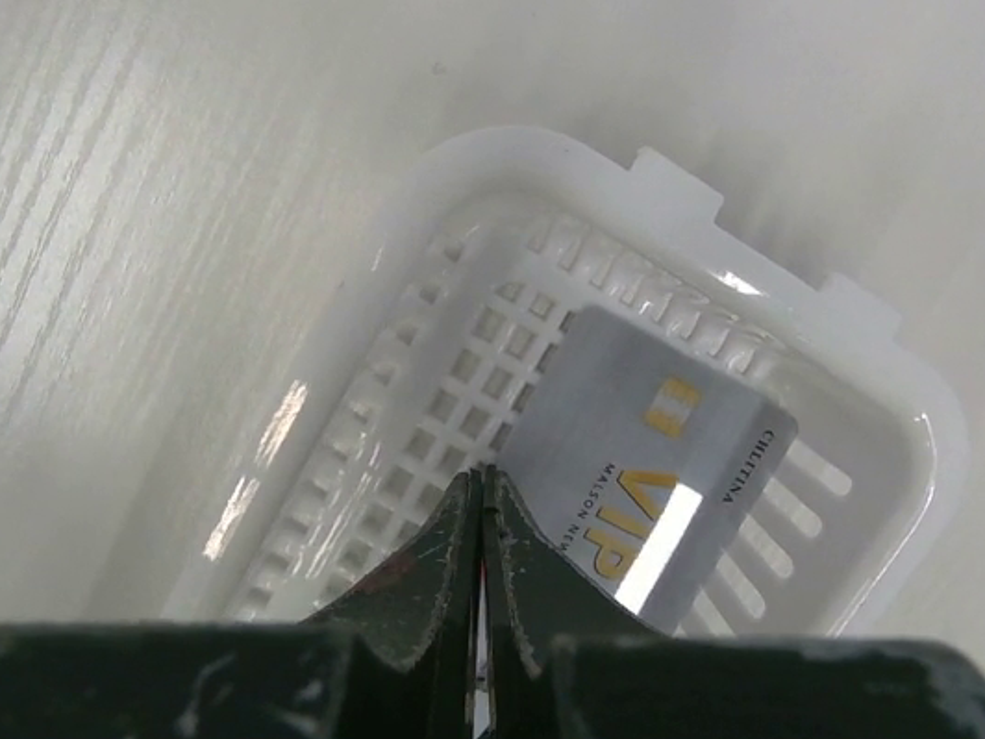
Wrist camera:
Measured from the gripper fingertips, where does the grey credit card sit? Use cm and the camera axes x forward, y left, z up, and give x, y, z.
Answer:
(-0.1, -3.3, 0.7)
